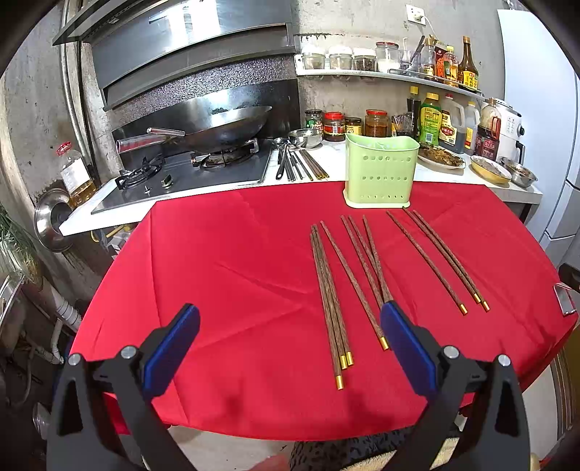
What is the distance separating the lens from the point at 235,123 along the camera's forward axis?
1.731 feet

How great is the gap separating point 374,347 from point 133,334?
329 millimetres

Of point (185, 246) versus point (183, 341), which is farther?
point (185, 246)

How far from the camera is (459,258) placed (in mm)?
300

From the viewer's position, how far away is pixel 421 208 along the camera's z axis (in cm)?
41.3

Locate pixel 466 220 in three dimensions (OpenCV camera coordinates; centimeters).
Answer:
(38.3, -5.1, 36.9)

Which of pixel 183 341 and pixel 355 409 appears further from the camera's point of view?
pixel 355 409

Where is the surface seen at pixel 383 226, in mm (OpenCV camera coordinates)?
(170, -32, 380)

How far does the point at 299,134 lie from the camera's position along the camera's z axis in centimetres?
73.3

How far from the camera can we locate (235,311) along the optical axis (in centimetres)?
28.0

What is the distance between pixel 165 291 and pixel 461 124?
3.733 feet

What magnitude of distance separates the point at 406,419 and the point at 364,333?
0.388ft

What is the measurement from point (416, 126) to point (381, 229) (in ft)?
2.26

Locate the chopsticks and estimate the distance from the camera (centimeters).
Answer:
(332, 301), 27.5 centimeters

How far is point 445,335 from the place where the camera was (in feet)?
0.70

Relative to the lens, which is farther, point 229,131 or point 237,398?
point 229,131

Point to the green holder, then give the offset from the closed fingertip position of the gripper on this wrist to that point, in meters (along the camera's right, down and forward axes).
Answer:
[380,176], offset (0.169, -0.161, 0.250)

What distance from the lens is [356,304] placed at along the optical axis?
271 mm

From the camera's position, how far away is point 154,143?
0.47m

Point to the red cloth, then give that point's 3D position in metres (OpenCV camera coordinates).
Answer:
(225, 275), at (-0.098, 0.049, 0.329)
